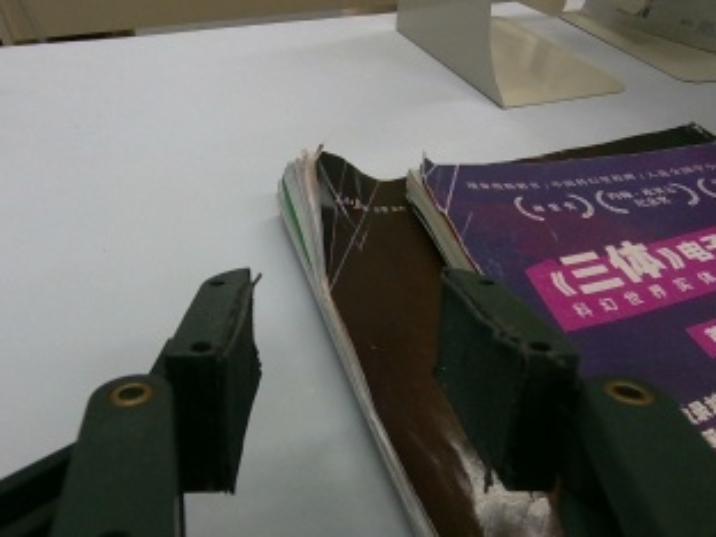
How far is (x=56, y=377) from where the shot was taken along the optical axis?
0.441 ft

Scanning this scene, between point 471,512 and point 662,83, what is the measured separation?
297 mm

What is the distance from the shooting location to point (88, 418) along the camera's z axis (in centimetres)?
6.1

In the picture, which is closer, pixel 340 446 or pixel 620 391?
pixel 620 391

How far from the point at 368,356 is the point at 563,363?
0.07m

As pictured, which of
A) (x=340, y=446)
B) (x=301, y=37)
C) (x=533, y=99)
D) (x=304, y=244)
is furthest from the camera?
(x=301, y=37)

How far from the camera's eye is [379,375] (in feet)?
0.44

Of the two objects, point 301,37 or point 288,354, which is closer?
point 288,354

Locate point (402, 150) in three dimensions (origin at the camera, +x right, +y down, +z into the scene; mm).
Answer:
(20, -56, 238)

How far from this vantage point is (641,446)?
0.06 m

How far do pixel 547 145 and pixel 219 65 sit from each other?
0.645ft

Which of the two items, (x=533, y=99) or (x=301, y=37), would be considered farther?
(x=301, y=37)

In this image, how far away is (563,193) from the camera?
19.3 centimetres

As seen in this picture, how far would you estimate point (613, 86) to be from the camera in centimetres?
30.3

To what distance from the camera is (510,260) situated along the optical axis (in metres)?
0.16

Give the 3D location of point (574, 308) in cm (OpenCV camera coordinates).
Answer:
(6.1, 1.2, 14.9)

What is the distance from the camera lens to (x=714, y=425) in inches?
5.02

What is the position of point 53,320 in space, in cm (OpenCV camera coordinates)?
(-9.7, 1.7, 14.9)

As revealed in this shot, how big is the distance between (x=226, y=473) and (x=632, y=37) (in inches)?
15.99

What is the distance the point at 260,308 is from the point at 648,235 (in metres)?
0.13

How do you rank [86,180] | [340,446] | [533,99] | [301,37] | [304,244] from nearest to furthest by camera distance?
[340,446] → [304,244] → [86,180] → [533,99] → [301,37]

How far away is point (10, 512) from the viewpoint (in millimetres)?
57

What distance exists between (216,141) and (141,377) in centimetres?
18.7
